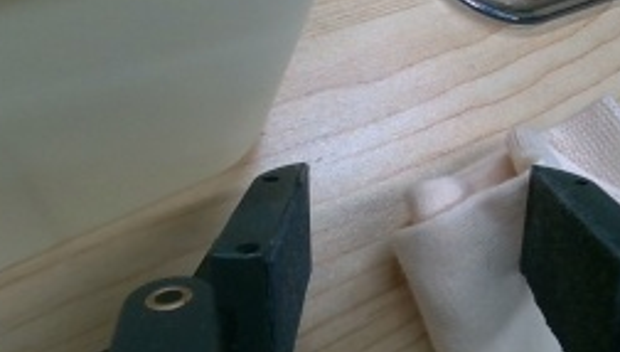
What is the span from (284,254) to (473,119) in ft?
0.304

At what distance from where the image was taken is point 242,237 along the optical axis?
0.076 metres

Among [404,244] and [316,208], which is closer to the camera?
[404,244]

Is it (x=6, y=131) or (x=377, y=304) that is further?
(x=377, y=304)

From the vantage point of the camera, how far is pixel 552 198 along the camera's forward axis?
8.6 centimetres

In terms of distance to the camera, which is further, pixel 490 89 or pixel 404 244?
pixel 490 89

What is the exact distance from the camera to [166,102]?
0.081 meters

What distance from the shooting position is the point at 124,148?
3.42 inches

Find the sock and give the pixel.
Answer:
(485, 313)

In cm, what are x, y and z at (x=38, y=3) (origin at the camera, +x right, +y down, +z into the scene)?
(-2.4, -1.6, 5.1)

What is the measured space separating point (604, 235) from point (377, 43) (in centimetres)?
9.8

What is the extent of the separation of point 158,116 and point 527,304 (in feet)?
0.250

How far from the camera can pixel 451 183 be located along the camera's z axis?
131mm

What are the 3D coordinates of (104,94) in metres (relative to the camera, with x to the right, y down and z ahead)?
(-0.026, -0.010, 0.070)

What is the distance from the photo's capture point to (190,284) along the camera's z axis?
72mm

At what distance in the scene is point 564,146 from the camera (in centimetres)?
13.6

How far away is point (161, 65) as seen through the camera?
7.1 cm
